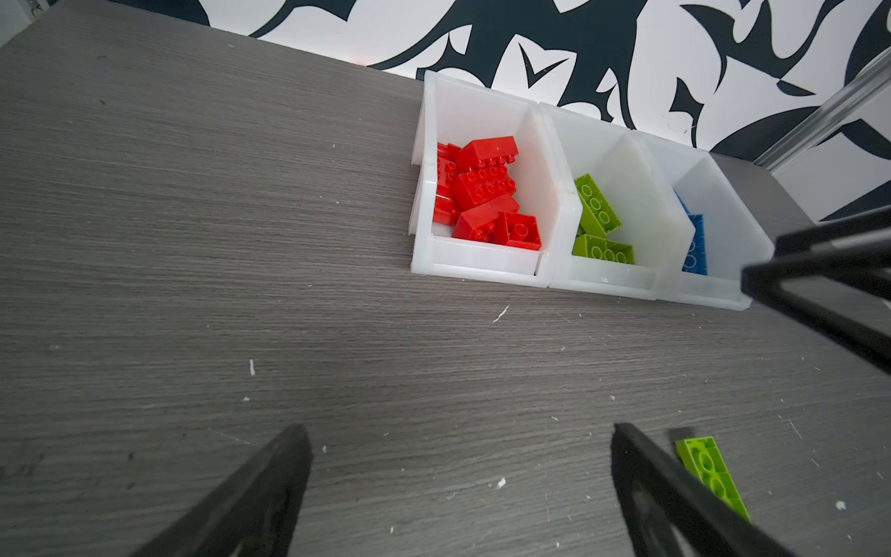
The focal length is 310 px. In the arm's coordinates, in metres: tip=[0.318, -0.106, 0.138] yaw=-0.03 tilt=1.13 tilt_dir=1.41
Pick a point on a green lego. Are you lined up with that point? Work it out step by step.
Green lego: pixel (697, 451)
Where the gripper would land, going straight down: (396, 483)
Error right in the image ≈ 0.235 m
Error up in the image ≈ 0.022 m
Image right, in the arm's axes = (cos(yaw), sin(yaw)) = (cos(-0.03), sin(-0.03)) = (1.000, -0.030)
Image up, in the arm's axes = (-sin(yaw), cos(yaw)) = (0.030, 1.000)
Move = error right * image right + error up * image up = 0.235 * (1.000, -0.030) + 0.022 * (0.030, 1.000) = (0.236, 0.015) m
New position = tip + move = (0.318, -0.106) + (0.236, 0.015) = (0.554, -0.091) m
Length of the move = sqrt(0.236^2 + 0.015^2) = 0.236 m
Lined up (within 0.02 m)? 0.236 >= 0.02, so no
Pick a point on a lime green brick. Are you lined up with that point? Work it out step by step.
Lime green brick: pixel (601, 221)
Where the gripper would land, going straight down: (396, 483)
Error right in the image ≈ 0.178 m
Error up in the image ≈ 0.208 m
Image right, in the arm's axes = (cos(yaw), sin(yaw)) = (cos(-0.03), sin(-0.03)) = (1.000, -0.030)
Image up, in the arm's axes = (-sin(yaw), cos(yaw)) = (0.030, 1.000)
Move = error right * image right + error up * image up = 0.178 * (1.000, -0.030) + 0.208 * (0.030, 1.000) = (0.184, 0.203) m
New position = tip + move = (0.318, -0.106) + (0.184, 0.203) = (0.502, 0.097) m
Length of the move = sqrt(0.184^2 + 0.203^2) = 0.274 m
Lined up (within 0.02 m)? 0.274 >= 0.02, so no
